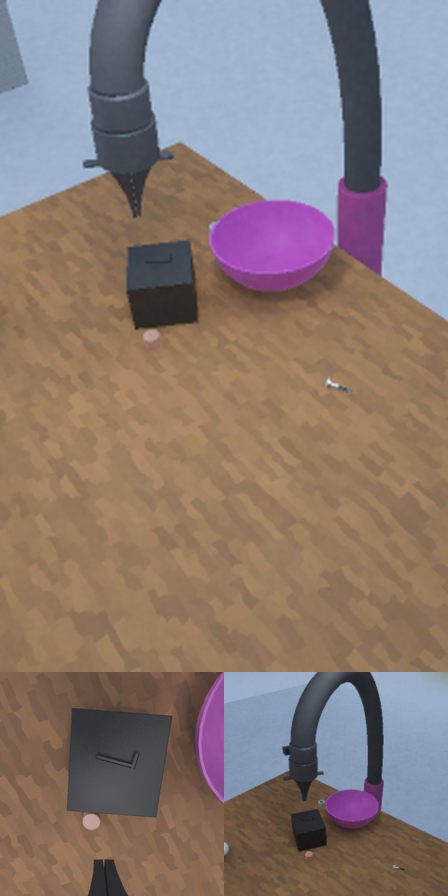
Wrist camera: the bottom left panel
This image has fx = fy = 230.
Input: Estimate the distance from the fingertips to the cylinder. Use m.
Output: Approx. 0.183 metres.
